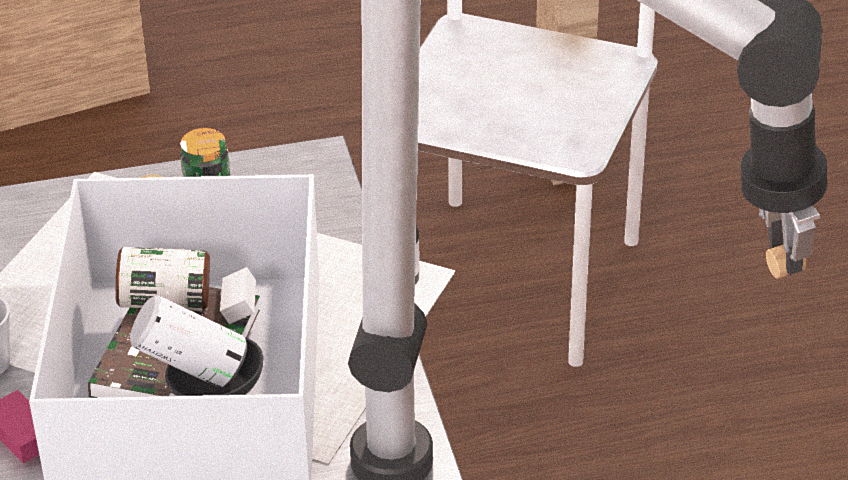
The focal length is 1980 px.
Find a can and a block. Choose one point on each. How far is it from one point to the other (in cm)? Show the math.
Can: at (162, 277), depth ≈ 239.1 cm
Block: at (18, 426), depth ≈ 234.2 cm
Gap across the image ≈ 24.1 cm
Depth gap = 239.1 - 234.2 = 4.9 cm
Straight-line distance = sqrt(gap across the image^2 + depth gap^2) = sqrt(24.1^2 + 4.9^2) = 24.6 cm
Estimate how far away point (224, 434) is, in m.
2.20
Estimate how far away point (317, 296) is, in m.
2.52
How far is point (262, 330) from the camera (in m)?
2.50
